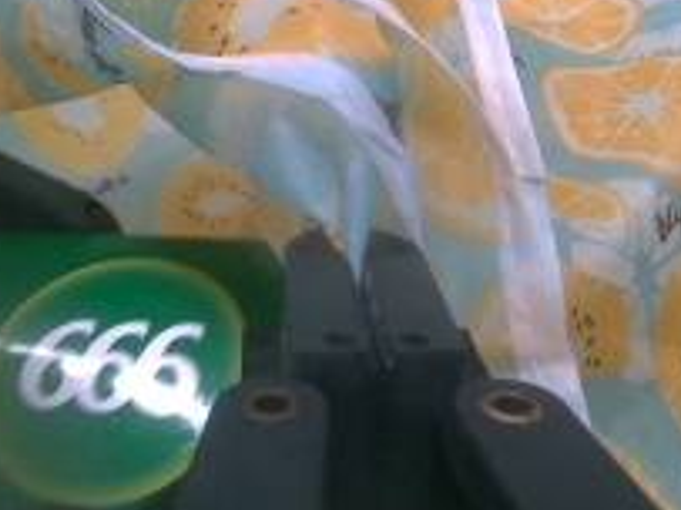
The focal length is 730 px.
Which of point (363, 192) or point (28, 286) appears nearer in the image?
point (363, 192)

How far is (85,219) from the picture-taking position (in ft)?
0.556

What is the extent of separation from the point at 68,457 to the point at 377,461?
0.073 metres

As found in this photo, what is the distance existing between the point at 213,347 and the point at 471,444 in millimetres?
72

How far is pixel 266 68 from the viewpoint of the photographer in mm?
119

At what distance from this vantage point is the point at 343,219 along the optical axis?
4.43 inches

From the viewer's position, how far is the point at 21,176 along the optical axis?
16.3 cm

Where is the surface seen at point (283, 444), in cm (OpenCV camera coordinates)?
(-0.5, 1.6, 6.3)

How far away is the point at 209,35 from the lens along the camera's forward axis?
0.149 metres

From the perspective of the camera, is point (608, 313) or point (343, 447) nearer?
point (343, 447)

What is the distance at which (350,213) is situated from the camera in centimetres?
11.2

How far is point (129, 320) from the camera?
139mm

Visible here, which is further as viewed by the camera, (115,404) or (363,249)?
(115,404)

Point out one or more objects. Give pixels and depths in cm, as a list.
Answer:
- box (92, 384): 13.7 cm

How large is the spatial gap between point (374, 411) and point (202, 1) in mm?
103

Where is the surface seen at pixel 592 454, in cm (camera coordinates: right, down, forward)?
(2.1, 1.7, 6.5)

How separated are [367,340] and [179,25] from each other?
0.095 meters

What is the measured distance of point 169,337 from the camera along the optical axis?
5.23 inches
